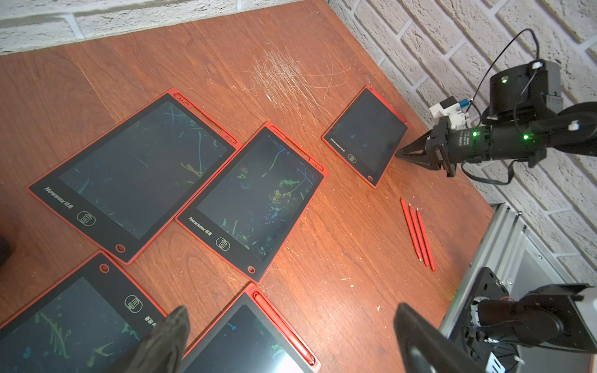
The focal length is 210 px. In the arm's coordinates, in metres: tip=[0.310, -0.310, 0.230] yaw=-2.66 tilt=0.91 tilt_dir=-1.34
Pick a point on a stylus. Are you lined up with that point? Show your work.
Stylus: pixel (258, 297)
Spot straight below the gripper: (245, 293)
Error right in the image ≈ 0.017 m
Error up in the image ≈ -0.004 m
Image right, in the arm's axes = (cos(yaw), sin(yaw)) = (cos(-2.66), sin(-2.66)) = (-0.886, -0.463)
Image up, in the arm's axes = (-sin(yaw), cos(yaw)) = (0.463, -0.886)
Move = error right × image right + error up × image up = 0.017 × (-0.886, -0.463) + (-0.004) × (0.463, -0.886) = (-0.017, -0.004) m
New position = tip + move = (0.310, -0.310) + (-0.017, -0.004) = (0.293, -0.314) m
Distance to move = √((-0.017)² + (-0.004)²) = 0.017 m
Lined up (within 0.02 m)? 0.017 < 0.02, so yes
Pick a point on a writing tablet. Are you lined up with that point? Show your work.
Writing tablet: pixel (119, 189)
Spot straight below the gripper: (245, 293)
Error right in the image ≈ -0.175 m
Error up in the image ≈ 0.117 m
Image right, in the arm's axes = (cos(yaw), sin(yaw)) = (cos(-2.66), sin(-2.66)) = (-0.886, -0.463)
Image up, in the arm's axes = (-sin(yaw), cos(yaw)) = (0.463, -0.886)
Move = error right × image right + error up × image up = -0.175 × (-0.886, -0.463) + 0.117 × (0.463, -0.886) = (0.209, -0.023) m
New position = tip + move = (0.310, -0.310) + (0.209, -0.023) = (0.519, -0.333) m
Distance to move = √(0.209² + (-0.023)²) = 0.210 m
Lined up (within 0.02 m)? 0.210 ≥ 0.02, so no
